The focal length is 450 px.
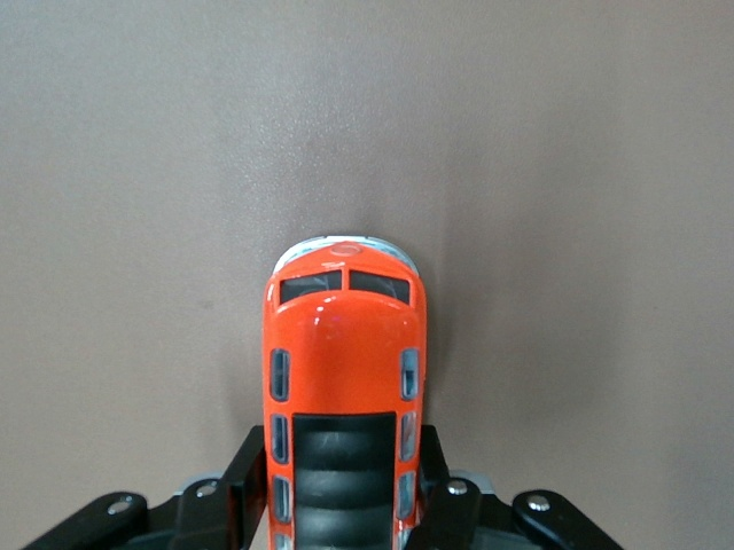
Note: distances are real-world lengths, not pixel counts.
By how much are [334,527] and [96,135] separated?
0.489 ft

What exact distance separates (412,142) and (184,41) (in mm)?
85

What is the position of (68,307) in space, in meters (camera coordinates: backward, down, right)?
(-0.162, 0.010, -0.111)

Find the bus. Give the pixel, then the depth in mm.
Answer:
(343, 377), 117 mm

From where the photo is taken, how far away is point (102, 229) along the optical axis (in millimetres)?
158

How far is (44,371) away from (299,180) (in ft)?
0.40

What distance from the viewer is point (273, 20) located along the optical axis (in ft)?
0.49

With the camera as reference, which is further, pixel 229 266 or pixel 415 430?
pixel 229 266

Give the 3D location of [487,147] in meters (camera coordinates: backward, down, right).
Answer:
(-0.154, -0.046, 0.041)

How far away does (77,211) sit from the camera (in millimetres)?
157

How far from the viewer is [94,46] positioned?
149 mm

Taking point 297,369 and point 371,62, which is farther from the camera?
point 371,62

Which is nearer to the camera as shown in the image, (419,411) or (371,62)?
(419,411)

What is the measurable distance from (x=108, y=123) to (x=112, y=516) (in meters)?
0.12

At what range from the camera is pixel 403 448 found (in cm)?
12.2

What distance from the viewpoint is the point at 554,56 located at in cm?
15.0

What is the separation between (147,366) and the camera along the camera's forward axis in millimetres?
166

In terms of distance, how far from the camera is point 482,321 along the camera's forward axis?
0.536 ft
